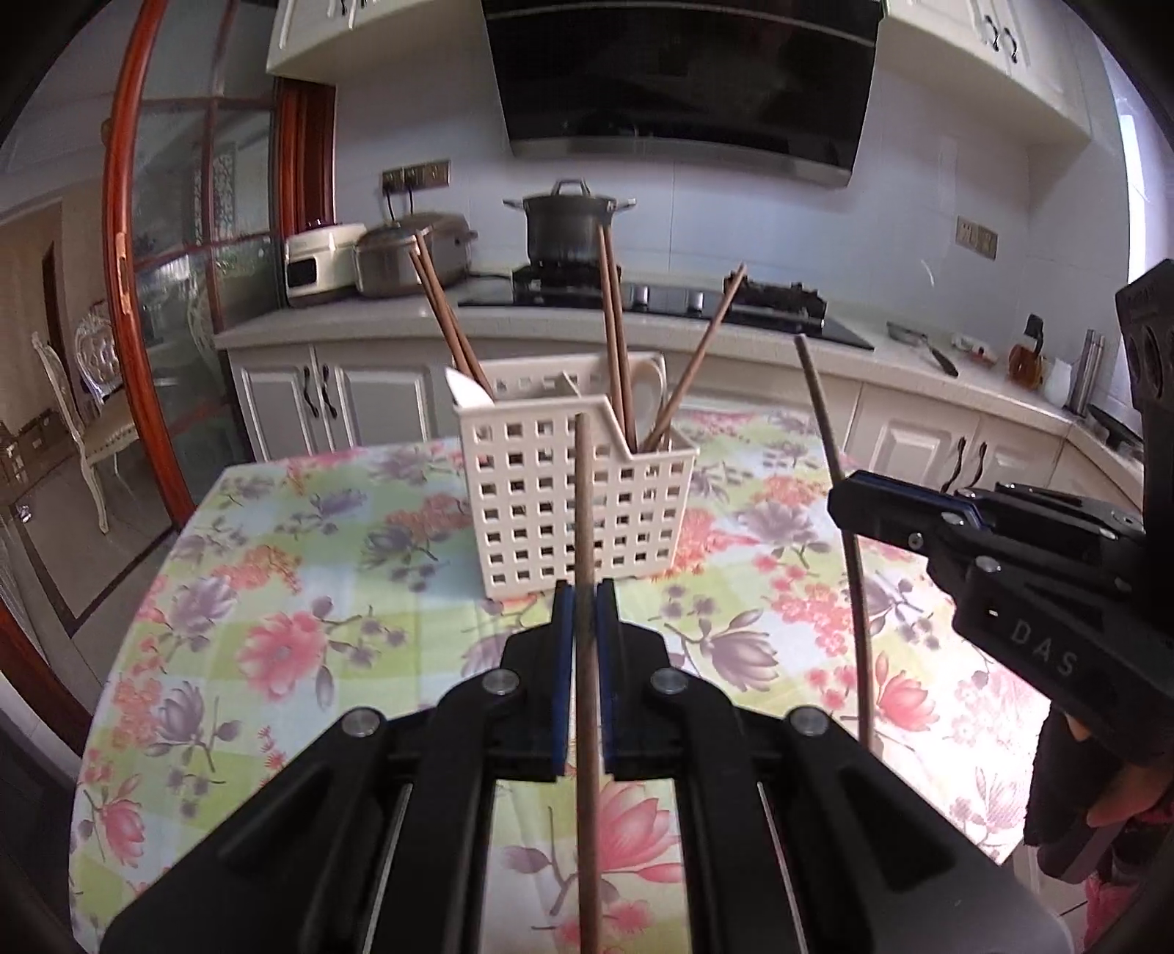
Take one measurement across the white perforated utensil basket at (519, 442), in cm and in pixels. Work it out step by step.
Actual size ~ 14.2 cm
Opposite edges: (468, 483), (696, 450)
Size in the image = sqrt((696 - 468)**2 + (483 - 450)**2) = 230 px
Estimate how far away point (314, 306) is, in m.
1.04
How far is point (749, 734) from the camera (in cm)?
6.9
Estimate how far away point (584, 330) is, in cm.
72.0
